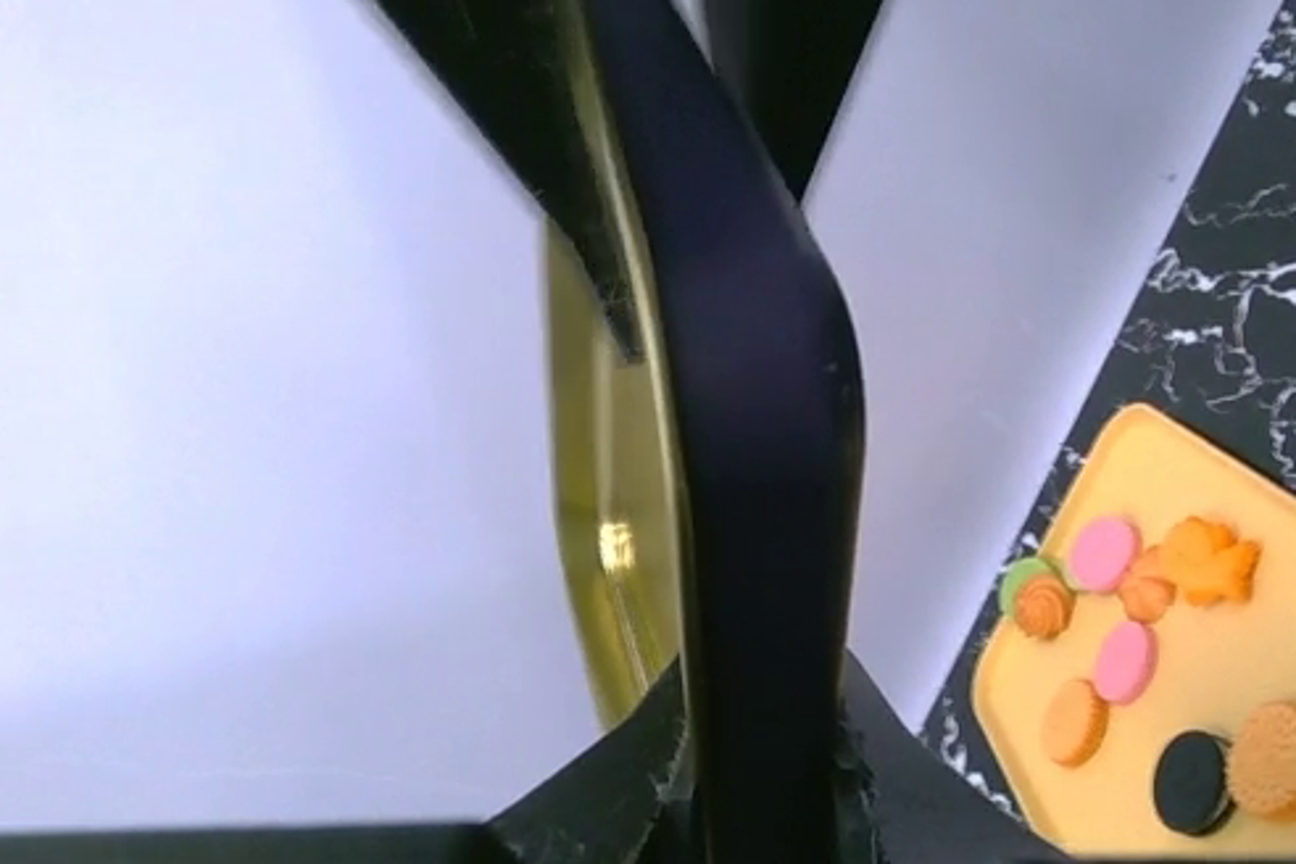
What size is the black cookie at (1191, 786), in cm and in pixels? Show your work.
True size ≈ 4.6 cm
Edge pixels: (1191, 730), (1191, 836)
Apparent size = 836 - 730 = 106 px
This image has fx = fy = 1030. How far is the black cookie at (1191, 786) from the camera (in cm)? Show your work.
Depth = focal length * true size / apparent size = 1030 * 4.6 / 106 = 44.7 cm
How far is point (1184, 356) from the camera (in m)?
0.600
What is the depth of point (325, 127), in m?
0.603
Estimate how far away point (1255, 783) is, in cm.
41.1
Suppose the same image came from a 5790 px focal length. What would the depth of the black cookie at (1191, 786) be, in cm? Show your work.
Depth = focal length * true size / apparent size = 5790 * 4.6 / 106 = 251.3 cm
